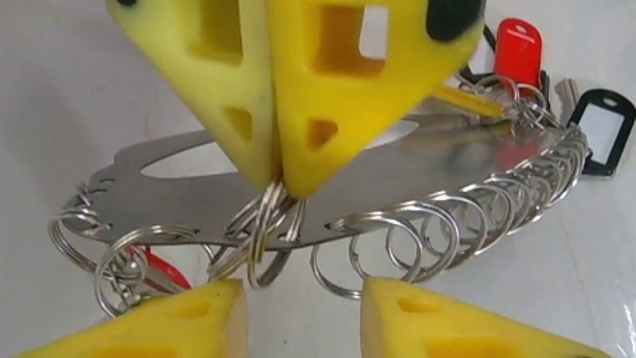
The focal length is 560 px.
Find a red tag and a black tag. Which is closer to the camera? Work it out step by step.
Red tag: at (518, 50), depth ≈ 24.4 cm
Black tag: at (602, 124), depth ≈ 22.2 cm
Comparison: 22.2 < 24.4
Answer: black tag
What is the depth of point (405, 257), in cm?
19.3
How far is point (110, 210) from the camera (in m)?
0.12
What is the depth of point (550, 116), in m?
0.22
